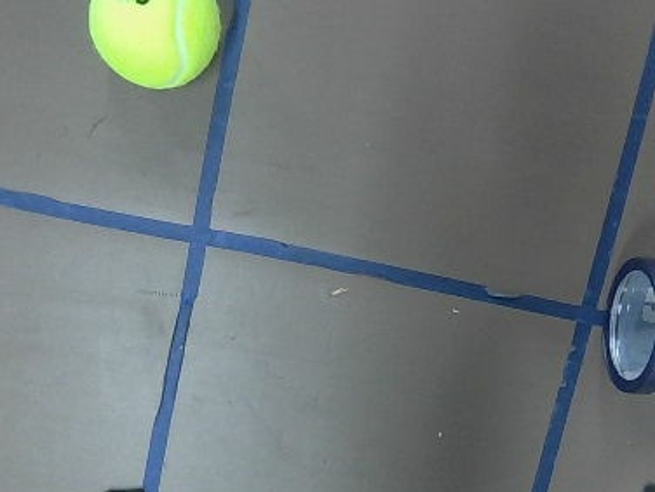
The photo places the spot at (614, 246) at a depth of 488mm.
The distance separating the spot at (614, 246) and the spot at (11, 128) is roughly 360mm.
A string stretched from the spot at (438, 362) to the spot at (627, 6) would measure 233mm.
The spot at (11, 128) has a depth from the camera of 475mm.
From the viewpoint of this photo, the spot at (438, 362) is 492mm away.
